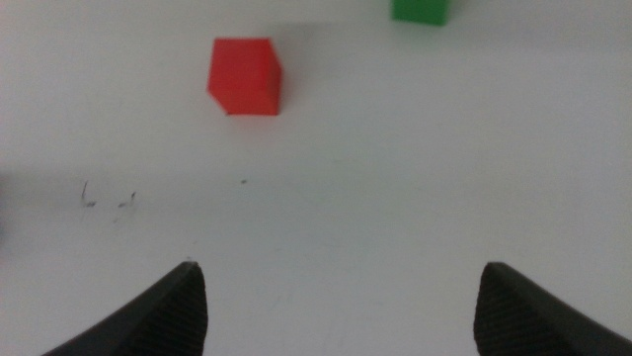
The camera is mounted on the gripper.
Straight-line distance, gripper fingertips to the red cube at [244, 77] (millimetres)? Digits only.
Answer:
284
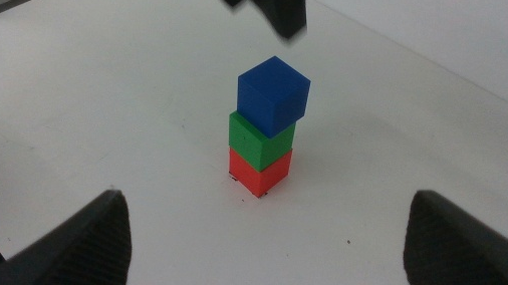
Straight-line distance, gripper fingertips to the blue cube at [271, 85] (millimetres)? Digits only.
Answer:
305
